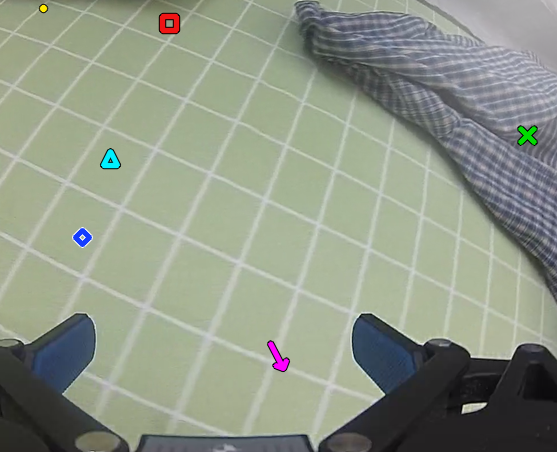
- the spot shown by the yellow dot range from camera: 28.5 cm
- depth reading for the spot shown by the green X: 36.9 cm
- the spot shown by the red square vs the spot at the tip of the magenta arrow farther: The spot shown by the red square
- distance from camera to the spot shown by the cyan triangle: 25.5 cm
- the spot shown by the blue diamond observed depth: 23.1 cm
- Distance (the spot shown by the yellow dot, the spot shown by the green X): 45.6 cm
